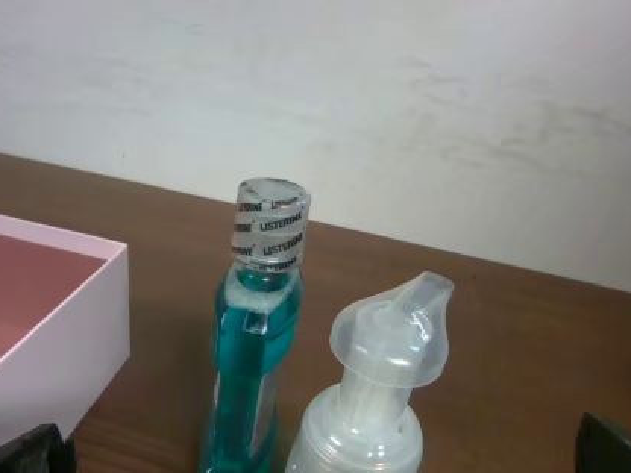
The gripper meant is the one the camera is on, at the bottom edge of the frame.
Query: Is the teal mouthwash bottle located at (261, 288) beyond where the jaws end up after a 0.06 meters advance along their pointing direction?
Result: yes
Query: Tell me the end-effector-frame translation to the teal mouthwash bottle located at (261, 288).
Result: Shift 18 millimeters to the left, 23 millimeters down and 116 millimeters forward.
